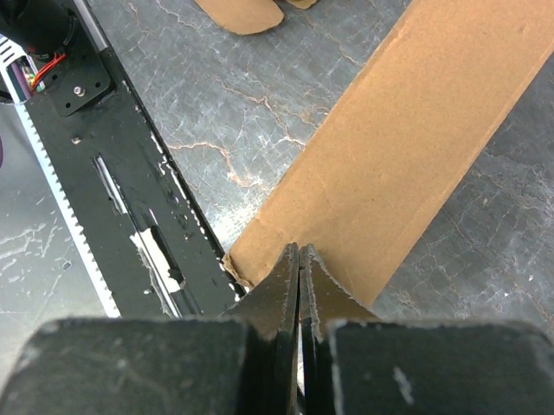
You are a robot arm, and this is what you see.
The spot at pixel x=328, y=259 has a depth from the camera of 151 mm.
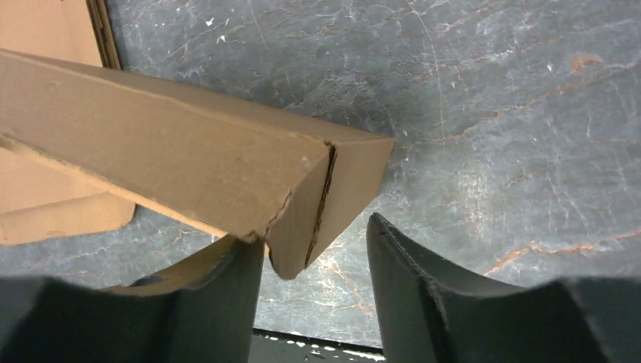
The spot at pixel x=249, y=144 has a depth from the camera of 143 mm.
